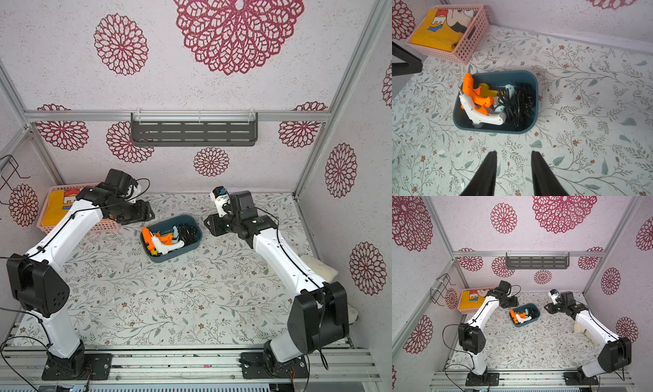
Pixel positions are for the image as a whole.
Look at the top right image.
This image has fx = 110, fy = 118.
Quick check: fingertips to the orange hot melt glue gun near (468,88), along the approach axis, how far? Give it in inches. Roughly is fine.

about 9 in

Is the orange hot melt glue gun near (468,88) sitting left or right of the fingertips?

left

